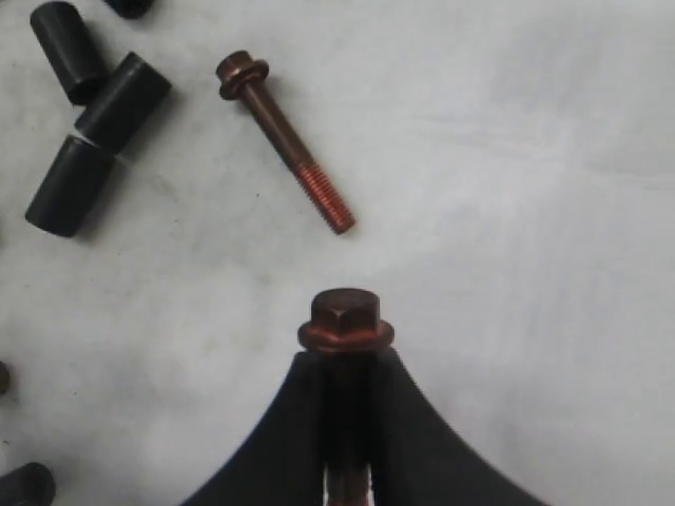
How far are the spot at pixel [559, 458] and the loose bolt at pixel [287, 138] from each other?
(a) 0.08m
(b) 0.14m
(b)
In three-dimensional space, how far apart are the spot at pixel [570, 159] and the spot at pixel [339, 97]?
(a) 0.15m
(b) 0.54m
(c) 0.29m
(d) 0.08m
(d)
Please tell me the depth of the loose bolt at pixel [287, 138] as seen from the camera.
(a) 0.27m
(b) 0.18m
(b)
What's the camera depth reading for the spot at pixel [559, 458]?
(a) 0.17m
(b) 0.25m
(a)
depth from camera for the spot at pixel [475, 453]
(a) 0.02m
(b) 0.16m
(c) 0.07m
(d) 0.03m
(c)
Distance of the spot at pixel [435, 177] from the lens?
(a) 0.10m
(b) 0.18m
(b)
